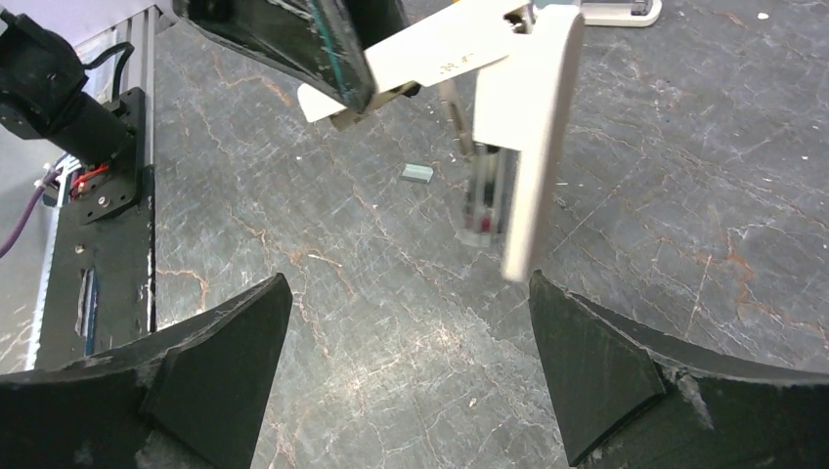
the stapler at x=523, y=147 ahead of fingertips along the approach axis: 1.1in
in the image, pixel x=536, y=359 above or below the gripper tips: below
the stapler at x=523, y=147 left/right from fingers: 1.5in to the right
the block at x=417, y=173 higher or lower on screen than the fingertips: higher
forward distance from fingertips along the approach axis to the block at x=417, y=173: 7.1in
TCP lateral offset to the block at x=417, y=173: 0.2in to the right
